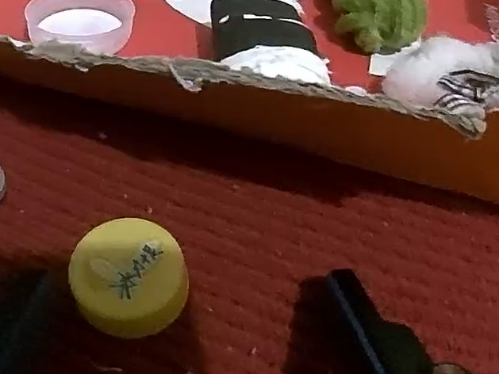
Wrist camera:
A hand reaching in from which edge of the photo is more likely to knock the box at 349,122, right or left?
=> right
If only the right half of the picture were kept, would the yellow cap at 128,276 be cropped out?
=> yes
